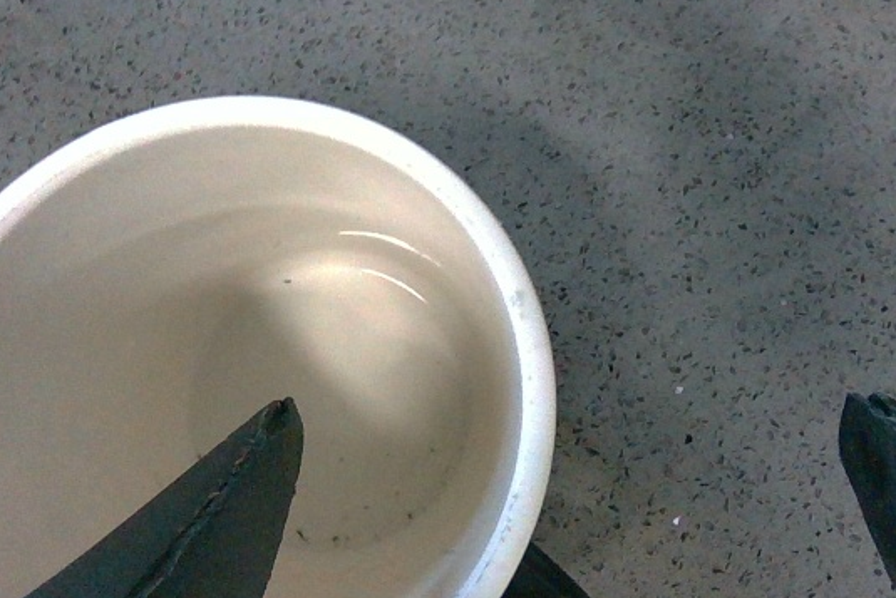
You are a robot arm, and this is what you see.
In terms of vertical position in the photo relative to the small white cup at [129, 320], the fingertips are further down.
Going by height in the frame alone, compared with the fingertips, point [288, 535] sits lower.
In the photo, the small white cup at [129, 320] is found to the left of the gripper.
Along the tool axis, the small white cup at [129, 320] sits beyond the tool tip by 1.6 inches.
